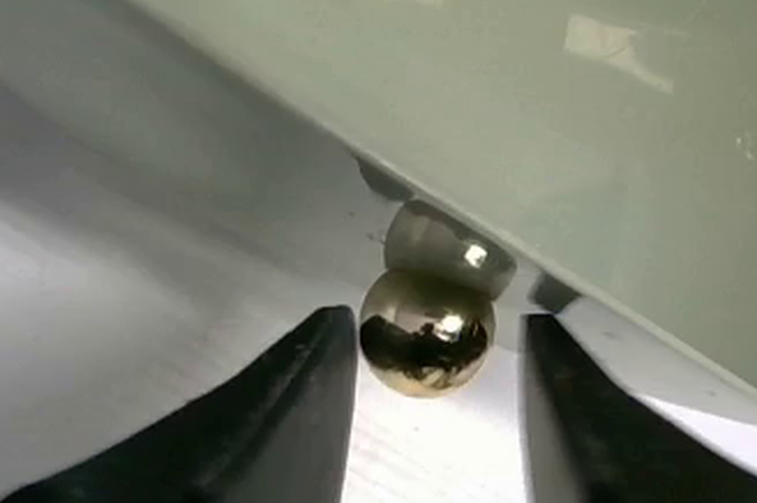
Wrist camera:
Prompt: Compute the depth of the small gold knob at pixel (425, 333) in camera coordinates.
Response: 141 millimetres

